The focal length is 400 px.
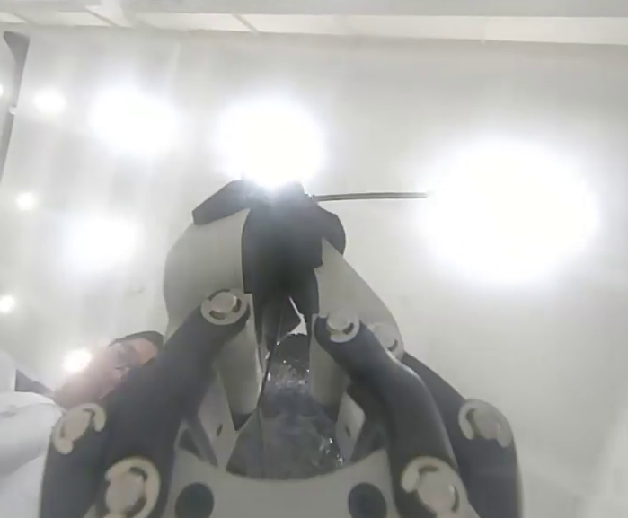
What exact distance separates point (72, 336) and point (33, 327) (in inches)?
50.99

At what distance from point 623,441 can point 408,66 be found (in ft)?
18.511

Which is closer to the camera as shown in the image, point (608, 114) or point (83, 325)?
point (608, 114)

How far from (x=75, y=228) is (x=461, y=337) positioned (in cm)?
830.5

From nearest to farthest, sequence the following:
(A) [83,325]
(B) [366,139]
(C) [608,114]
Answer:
1. (C) [608,114]
2. (B) [366,139]
3. (A) [83,325]

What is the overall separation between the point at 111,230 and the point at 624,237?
29.291 feet

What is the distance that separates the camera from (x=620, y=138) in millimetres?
5151

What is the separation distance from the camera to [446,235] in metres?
5.858

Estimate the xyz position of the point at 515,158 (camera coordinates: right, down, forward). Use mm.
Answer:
(2735, -1421, 5553)

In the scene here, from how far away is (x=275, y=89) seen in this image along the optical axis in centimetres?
695.7

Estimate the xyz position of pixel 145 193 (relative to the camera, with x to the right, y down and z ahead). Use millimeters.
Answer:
(-3611, -1438, 8202)

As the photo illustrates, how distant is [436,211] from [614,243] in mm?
2114

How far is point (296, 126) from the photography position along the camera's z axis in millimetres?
6794

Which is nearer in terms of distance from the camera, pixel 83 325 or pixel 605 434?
pixel 605 434

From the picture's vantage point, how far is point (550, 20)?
16.319 ft

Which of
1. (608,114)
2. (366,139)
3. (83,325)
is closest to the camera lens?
(608,114)

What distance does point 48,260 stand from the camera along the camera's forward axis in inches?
358.68

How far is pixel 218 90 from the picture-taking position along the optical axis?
24.481ft

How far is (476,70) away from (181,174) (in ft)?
18.371

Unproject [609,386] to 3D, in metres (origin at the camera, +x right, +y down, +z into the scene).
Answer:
(3.532, 1.484, 5.244)

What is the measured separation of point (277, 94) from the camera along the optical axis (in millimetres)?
6943

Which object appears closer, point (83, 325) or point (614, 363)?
point (614, 363)

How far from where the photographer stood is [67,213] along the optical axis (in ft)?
29.361
